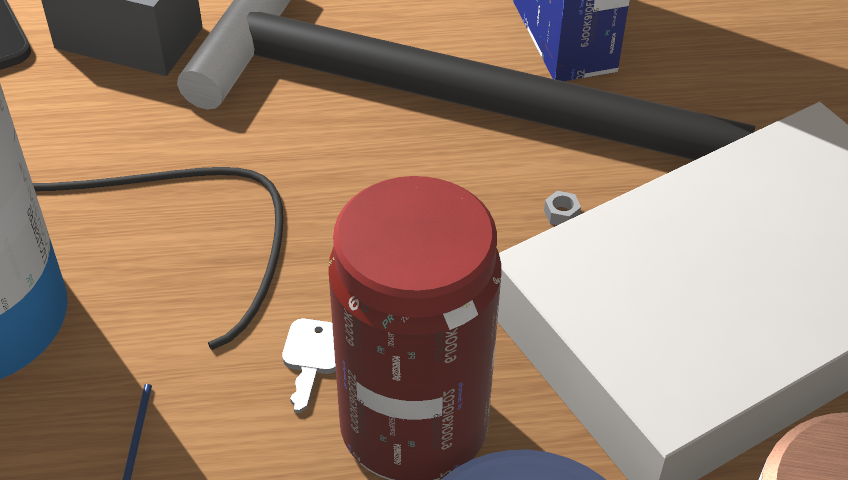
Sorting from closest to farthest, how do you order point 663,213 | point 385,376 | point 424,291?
point 424,291, point 385,376, point 663,213

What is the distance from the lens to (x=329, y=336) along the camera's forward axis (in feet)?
1.92

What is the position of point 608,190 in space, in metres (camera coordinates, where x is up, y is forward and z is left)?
(0.026, 0.653, -0.096)

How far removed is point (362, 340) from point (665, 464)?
0.451 ft

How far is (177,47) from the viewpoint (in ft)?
2.34

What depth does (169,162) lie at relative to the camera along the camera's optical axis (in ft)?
2.18

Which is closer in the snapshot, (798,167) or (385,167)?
(798,167)

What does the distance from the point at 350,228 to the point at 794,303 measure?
0.21m

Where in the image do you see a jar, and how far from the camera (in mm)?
(414,325), 452 mm

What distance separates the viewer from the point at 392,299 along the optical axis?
44.3cm

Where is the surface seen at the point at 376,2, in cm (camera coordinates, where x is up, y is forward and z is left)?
(14.3, 75.6, 2.9)

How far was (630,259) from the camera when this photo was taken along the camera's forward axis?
1.867 feet

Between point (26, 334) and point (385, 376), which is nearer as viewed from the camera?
point (385, 376)

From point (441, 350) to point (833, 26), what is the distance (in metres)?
0.41

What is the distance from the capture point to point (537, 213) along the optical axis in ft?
2.11

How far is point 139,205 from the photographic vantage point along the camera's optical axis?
0.64 meters

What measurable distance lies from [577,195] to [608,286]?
0.10 metres

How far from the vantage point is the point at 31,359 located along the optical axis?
576mm
